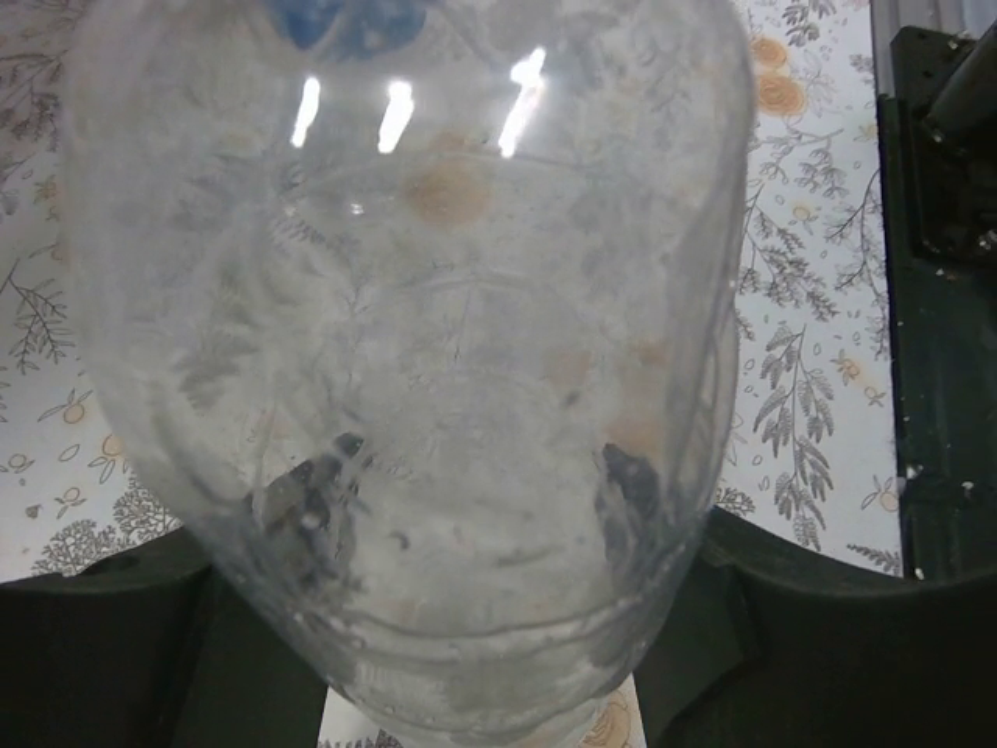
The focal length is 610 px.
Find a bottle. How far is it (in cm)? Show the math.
Position in the image: (402, 250)
Edges: (92, 374), (734, 374)
Size in pixels = 734 - 92 = 642 px
True size ~ 28.6 cm
Depth = focal length * true size / size in pixels = 610 * 28.6 / 642 = 27.2 cm
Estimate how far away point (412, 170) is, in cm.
28.8
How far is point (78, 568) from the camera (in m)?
0.226
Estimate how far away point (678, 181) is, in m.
0.320
